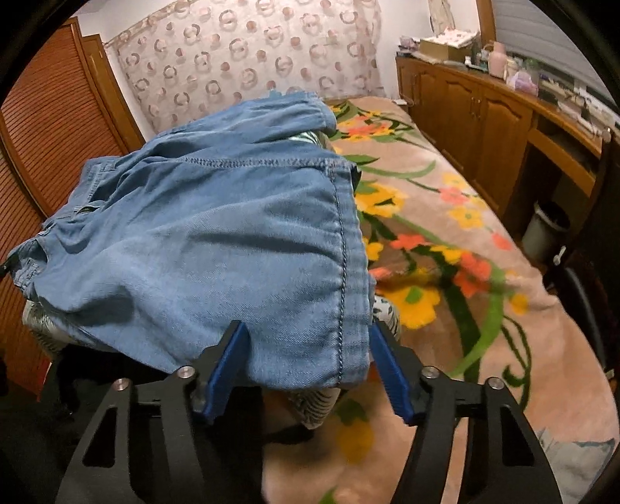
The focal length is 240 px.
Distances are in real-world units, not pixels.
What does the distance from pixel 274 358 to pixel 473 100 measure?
137.5 cm

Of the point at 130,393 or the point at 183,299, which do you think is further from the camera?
the point at 183,299

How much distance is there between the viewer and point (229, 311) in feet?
0.380

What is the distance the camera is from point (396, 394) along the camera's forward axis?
0.248 feet

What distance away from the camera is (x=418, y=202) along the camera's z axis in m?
0.436

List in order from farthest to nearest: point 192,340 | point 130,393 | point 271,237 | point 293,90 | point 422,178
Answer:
point 293,90 → point 422,178 → point 271,237 → point 192,340 → point 130,393

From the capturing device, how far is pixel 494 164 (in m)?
0.846

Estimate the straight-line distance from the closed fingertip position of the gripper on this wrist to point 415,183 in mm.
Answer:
468

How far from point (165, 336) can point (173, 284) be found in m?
0.030

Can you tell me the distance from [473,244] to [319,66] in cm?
179.2

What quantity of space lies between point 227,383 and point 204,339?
1.45 inches

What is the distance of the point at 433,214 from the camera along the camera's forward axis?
40.9 cm

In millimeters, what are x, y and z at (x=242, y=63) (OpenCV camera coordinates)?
(-515, -1530, 1316)

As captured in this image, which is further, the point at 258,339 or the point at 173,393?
the point at 258,339

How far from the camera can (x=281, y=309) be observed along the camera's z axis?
0.114 metres

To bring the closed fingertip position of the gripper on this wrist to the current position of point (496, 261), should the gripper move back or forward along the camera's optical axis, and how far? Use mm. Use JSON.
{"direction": "forward", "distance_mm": 205}

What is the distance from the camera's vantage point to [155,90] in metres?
1.331

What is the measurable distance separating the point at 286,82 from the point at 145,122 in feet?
4.288

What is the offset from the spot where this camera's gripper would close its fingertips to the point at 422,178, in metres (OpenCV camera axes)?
(0.250, -0.237, 0.360)

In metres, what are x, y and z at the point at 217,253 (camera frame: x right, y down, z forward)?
(-0.053, -0.008, 0.132)

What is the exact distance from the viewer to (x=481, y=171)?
96.7 centimetres

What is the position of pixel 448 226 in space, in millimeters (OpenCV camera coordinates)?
(246, -71, 385)

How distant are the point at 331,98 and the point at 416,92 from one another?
0.659 meters

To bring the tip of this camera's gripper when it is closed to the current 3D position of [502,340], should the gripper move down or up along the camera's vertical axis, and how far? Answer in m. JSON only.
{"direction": "down", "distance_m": 0.069}

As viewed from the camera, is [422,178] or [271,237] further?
[422,178]

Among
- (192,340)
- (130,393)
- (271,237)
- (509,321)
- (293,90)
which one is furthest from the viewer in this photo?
(293,90)

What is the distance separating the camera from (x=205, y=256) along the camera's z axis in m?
0.132
